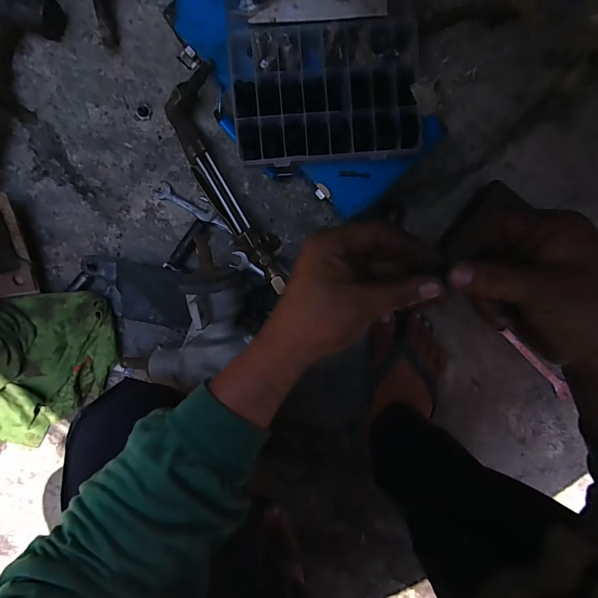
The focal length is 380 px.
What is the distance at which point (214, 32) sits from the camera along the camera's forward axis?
0.411 m

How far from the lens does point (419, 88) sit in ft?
0.920

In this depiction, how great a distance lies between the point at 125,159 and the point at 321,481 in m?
0.537

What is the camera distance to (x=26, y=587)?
0.720 feet

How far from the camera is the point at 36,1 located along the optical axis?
0.419m

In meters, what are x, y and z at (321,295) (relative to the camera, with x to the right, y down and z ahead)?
(0.016, -0.002, 0.256)

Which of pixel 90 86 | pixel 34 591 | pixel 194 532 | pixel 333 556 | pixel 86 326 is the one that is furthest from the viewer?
pixel 333 556

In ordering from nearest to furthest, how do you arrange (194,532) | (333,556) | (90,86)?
1. (194,532)
2. (90,86)
3. (333,556)

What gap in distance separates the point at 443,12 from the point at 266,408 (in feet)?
1.668

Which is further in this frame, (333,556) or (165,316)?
(333,556)

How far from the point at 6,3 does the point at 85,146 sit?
157mm

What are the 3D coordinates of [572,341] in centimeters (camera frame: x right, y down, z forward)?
(16.6, 2.6, 22.8)

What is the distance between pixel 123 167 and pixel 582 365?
531 mm

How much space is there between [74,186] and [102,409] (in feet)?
1.075

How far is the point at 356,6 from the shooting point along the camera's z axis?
40.8 centimetres

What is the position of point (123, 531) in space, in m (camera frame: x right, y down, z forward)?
(-0.114, 0.151, 0.246)

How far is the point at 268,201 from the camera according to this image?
0.499 metres

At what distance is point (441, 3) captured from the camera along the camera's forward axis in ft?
1.497

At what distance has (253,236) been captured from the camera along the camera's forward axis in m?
0.475

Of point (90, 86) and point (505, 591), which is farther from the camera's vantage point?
point (90, 86)

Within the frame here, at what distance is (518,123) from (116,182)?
1.773 feet

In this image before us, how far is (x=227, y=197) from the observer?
47.6cm
